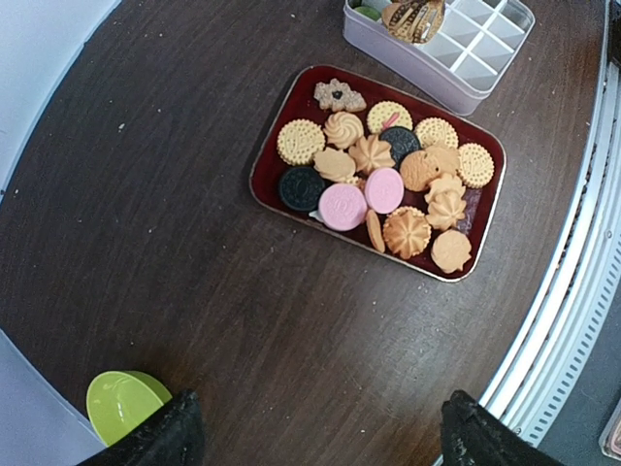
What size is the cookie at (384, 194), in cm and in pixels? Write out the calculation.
Actual span ≈ 4.3 cm
Opposite edges: (384, 168), (384, 214)
Apparent span = 214 - 168 = 46 px
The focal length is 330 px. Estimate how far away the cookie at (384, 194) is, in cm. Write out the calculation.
Depth = focal length · actual span / apparent span = 330 · 4.3 / 46 = 30.8 cm
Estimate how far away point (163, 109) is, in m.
0.335
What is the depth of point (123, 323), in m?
0.321
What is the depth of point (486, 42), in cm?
28.4
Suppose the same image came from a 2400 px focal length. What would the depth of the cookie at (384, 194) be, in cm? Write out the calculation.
Depth = focal length · actual span / apparent span = 2400 · 4.3 / 46 = 224.3 cm
